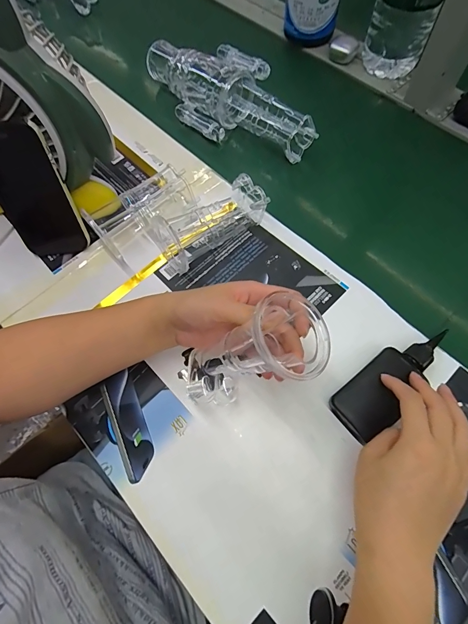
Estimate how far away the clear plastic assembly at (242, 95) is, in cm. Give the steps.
Edges: (152, 43), (309, 147)
Physical span ≈ 27.7 cm
Span in the image = √((309 − 152)² + (147 − 43)²) = 188 px
Focal length ≈ 340 px
Distance from the camera = focal length × physical span / span in the image = 340 × 27.7 / 188 = 50.1 cm
